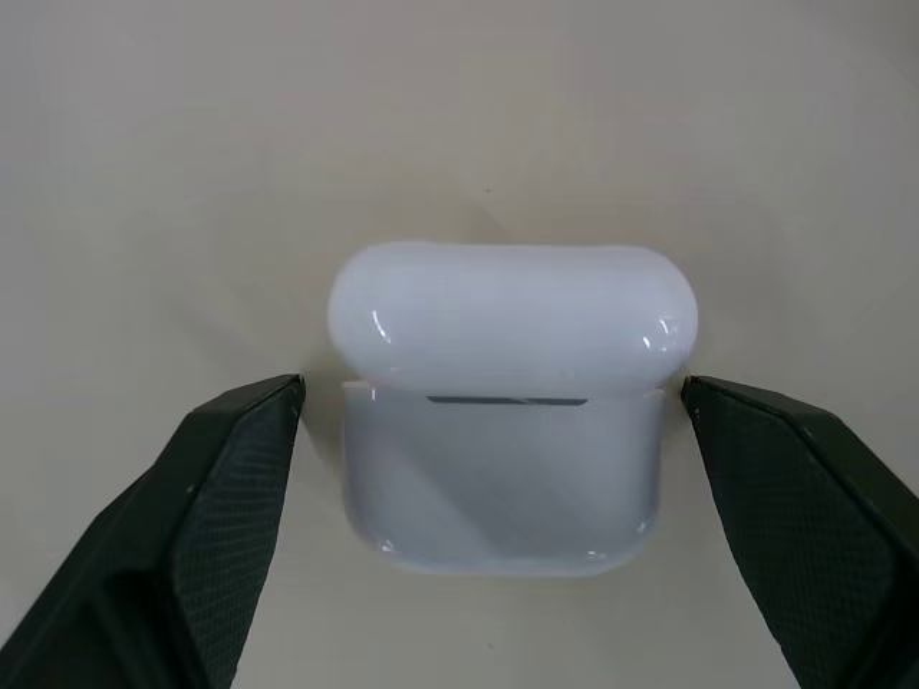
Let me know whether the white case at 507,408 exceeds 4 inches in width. no
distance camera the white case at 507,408 8.8 centimetres
